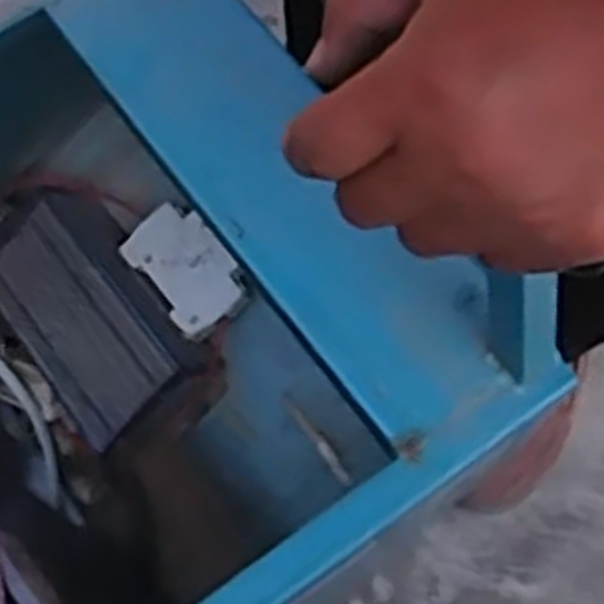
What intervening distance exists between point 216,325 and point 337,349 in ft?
0.546

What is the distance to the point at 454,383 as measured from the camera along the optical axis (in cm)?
49.9

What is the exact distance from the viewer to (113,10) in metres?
0.570

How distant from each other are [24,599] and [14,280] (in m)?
0.199

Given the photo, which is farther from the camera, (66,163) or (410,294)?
(66,163)

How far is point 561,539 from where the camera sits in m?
1.072

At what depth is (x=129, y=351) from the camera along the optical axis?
0.653 metres

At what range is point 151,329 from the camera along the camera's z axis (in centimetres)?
65.7

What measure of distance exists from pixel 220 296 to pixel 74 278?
3.48 inches

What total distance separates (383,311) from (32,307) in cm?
25.8

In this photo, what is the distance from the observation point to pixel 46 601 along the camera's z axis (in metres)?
0.701

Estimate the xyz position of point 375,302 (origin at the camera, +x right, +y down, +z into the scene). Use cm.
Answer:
(3.2, 0.0, 51.7)

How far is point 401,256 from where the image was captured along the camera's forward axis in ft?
1.706

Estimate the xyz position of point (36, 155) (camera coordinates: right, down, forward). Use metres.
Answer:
(-0.170, -0.094, 0.709)

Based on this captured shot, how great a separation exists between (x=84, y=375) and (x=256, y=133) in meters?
0.202

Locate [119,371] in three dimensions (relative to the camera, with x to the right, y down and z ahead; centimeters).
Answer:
(-10.6, 4.0, 65.4)

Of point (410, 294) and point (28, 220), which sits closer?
point (410, 294)

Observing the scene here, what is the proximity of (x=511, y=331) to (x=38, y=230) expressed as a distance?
31.0 cm

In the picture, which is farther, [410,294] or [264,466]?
[264,466]

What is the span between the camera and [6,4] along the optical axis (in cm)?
56.4

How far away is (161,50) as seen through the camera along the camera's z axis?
0.567m
